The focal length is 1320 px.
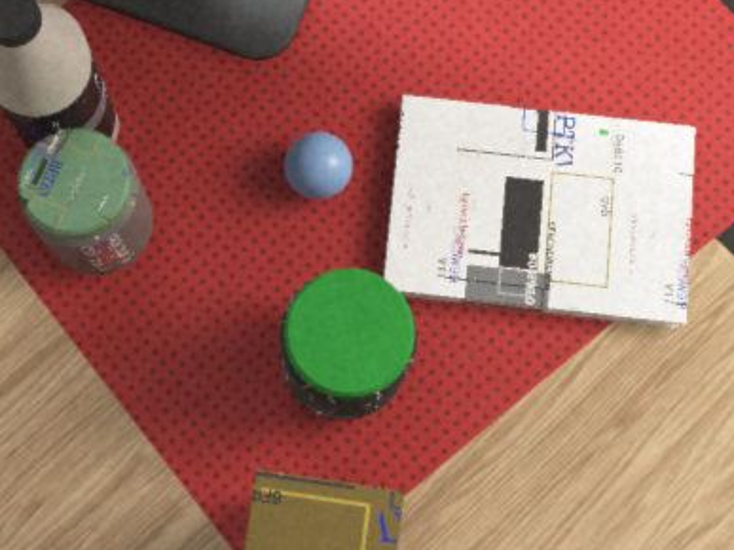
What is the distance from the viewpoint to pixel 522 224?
833 millimetres

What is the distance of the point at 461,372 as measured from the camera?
0.828 meters

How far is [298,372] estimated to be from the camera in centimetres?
72.4

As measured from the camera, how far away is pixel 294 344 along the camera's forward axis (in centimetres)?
72.1

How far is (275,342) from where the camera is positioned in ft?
2.711

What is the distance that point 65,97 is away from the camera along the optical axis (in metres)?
0.723

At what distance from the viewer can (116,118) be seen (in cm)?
84.3

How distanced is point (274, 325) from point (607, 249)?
215mm

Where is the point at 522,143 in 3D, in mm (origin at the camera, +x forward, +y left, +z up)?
(844, -99, 84)

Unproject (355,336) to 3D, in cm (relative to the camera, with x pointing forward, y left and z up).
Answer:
(72.4, 0.6, -3.4)

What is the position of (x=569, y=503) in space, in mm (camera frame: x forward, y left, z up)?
(815, -123, -139)

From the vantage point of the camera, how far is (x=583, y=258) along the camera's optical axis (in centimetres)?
83.0

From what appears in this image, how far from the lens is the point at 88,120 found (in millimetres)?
774
